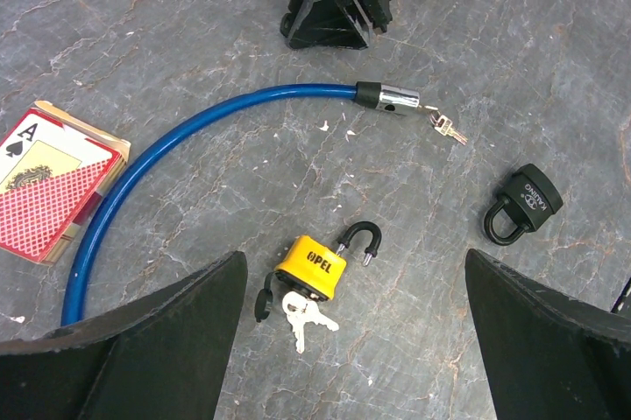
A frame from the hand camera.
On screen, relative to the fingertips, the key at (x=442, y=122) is higher.
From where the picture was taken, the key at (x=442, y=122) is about 0.39 metres away.
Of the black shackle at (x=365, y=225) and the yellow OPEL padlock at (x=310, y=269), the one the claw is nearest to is the yellow OPEL padlock.
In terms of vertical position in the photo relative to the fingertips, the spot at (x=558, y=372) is further down.
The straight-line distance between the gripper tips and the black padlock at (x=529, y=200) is 0.29 metres.
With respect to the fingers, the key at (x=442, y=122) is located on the right.
